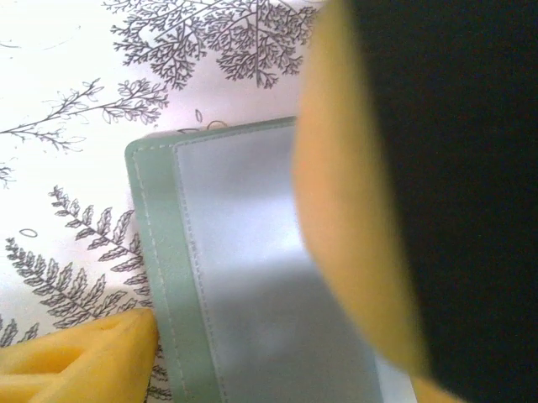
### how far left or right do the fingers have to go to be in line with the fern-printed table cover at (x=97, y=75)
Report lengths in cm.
6.4 to the left

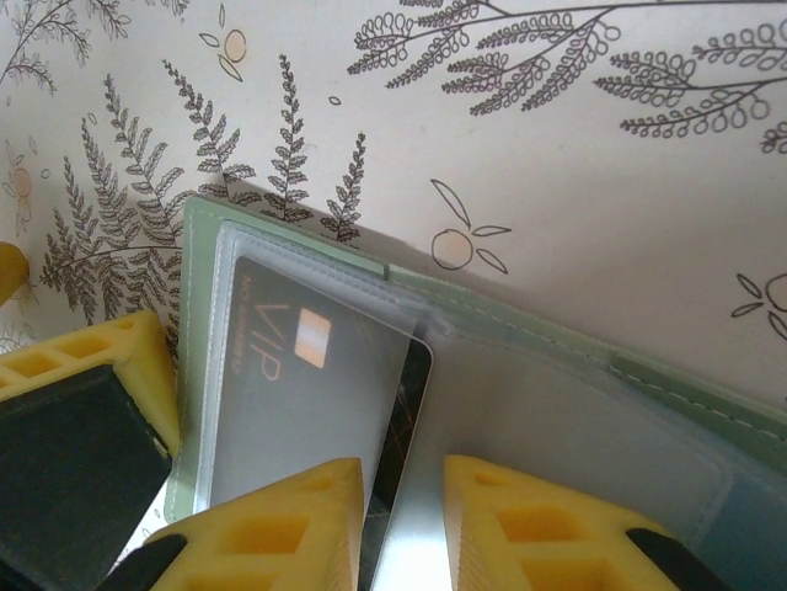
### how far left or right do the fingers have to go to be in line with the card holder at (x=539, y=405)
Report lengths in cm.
2.4 to the right

